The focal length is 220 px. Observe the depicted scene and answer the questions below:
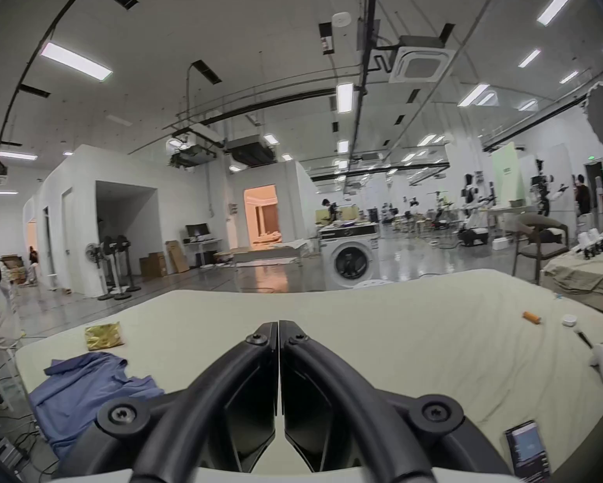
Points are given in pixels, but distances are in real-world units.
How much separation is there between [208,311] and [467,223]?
5221mm

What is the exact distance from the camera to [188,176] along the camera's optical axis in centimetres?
627.8

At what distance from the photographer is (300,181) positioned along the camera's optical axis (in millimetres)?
7480

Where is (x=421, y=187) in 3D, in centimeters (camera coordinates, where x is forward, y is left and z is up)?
(795.9, -489.1, 210.2)

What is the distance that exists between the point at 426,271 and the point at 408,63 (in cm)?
336.7

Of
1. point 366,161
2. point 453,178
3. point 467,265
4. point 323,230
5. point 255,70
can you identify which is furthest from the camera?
point 366,161

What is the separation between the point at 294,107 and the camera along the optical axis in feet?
24.244

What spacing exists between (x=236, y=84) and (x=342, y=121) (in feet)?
16.183

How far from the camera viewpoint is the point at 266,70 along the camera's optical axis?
16.070ft

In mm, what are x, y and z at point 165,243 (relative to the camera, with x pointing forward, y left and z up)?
(5196, 3617, -90)

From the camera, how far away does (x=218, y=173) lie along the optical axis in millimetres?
6840

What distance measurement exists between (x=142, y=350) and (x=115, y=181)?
5.066m

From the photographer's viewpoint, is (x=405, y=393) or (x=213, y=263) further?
(x=213, y=263)

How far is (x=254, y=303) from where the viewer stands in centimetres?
108.2

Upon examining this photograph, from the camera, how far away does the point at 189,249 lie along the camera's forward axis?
6019 millimetres

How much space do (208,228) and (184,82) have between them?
178.66 inches

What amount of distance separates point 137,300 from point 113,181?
2.859 meters

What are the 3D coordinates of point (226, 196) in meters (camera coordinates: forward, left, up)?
(6.971, 2.496, 1.503)

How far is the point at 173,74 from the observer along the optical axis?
13.478 feet

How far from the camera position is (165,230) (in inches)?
205.67

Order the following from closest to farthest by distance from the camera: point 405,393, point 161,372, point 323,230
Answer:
point 405,393, point 161,372, point 323,230

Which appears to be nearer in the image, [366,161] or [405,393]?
[405,393]

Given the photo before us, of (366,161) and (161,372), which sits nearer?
(161,372)
